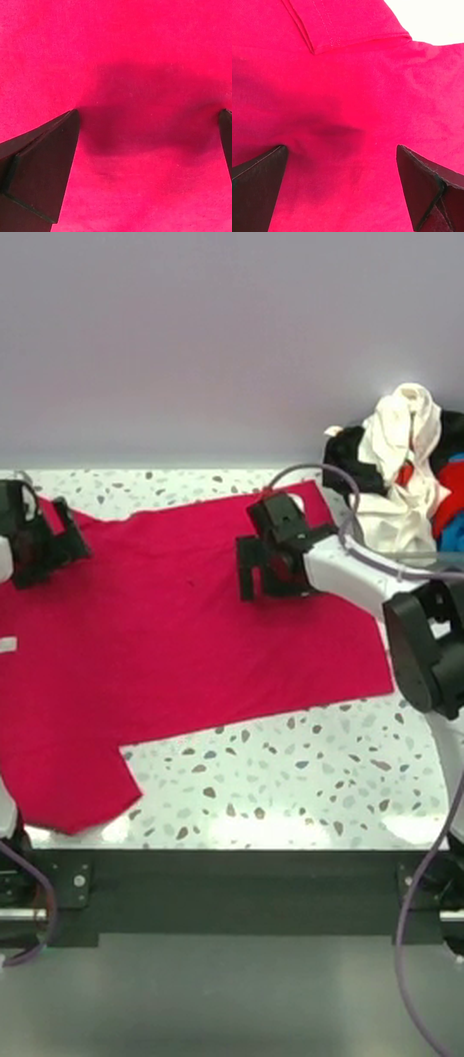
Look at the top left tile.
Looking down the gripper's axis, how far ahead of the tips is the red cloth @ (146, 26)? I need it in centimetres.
approx. 2.8 cm
